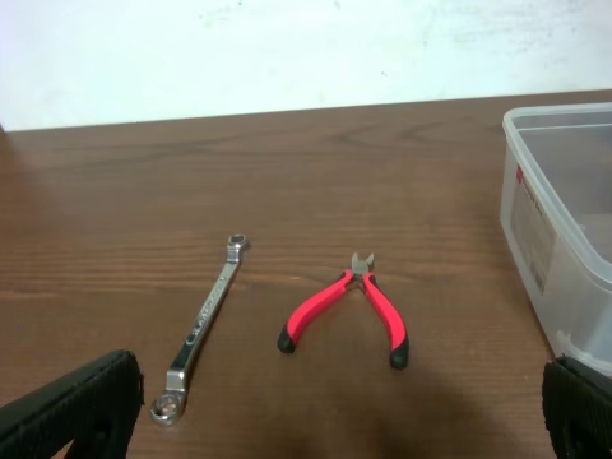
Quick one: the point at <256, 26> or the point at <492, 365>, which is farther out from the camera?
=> The point at <256, 26>.
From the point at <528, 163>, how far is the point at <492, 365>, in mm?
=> 131 millimeters.
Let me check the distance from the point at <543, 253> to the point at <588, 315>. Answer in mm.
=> 51 millimeters.
